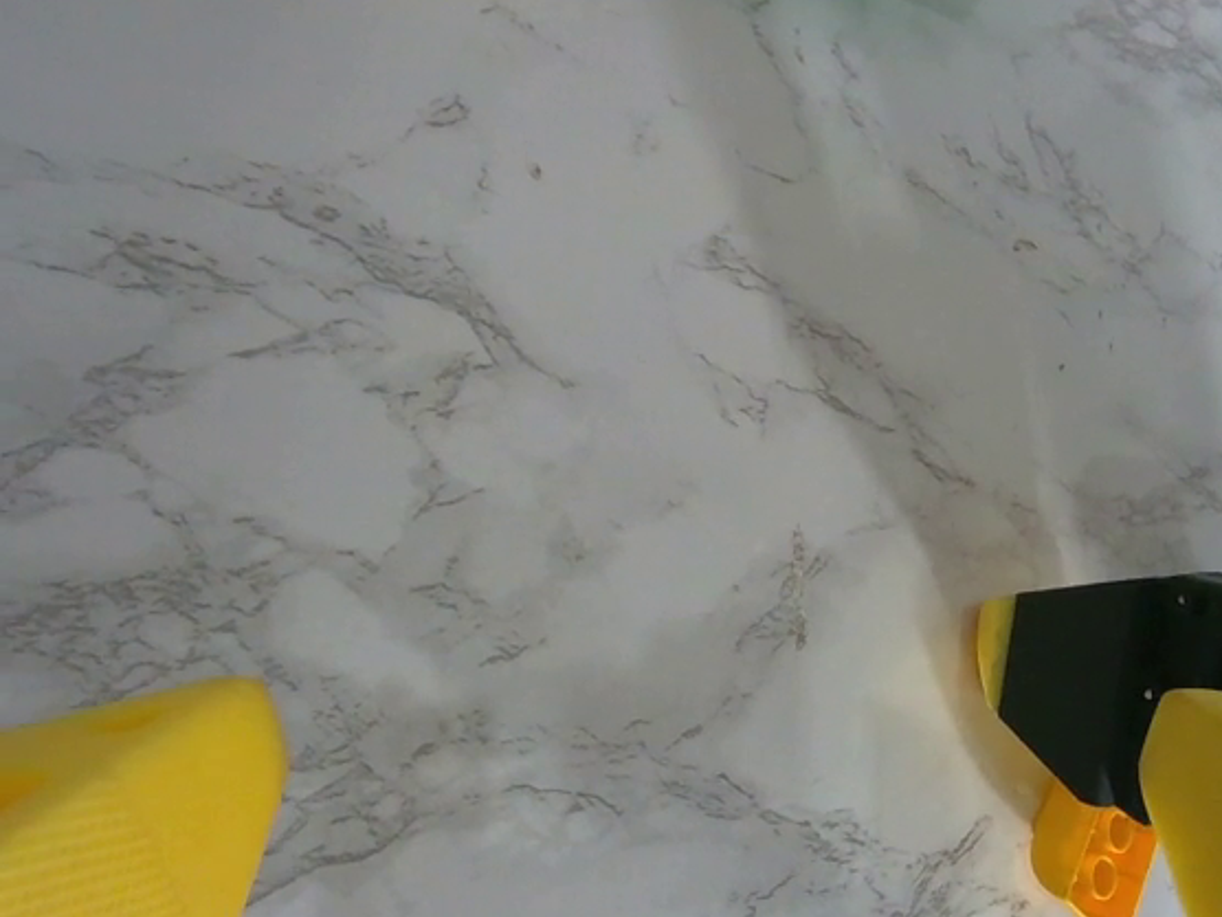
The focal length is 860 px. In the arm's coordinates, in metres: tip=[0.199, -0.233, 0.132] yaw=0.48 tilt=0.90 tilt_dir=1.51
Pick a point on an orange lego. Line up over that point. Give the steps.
Orange lego: pixel (1095, 874)
Where the gripper would land: (422, 681)
Gap right in the picture ≈ 0.205 m
Gap up in the picture ≈ -0.061 m
Picture right, in the arm's axes = (cos(yaw), sin(yaw)) = (cos(0.48), sin(0.48)) = (0.887, 0.462)
Picture up, in the arm's axes = (-sin(yaw), cos(yaw)) = (-0.462, 0.887)
Move = gap right * picture right + gap up * picture up = 0.205 * (0.887, 0.462) + (-0.061) * (-0.462, 0.887) = (0.210, 0.041) m
Goal = tip + move = (0.199, -0.233) + (0.210, 0.041) = (0.409, -0.192) m
Distance to move = sqrt(0.210^2 + 0.041^2) = 0.214 m
Lined up before moving (within 0.02 m)? 0.214 >= 0.02, so no
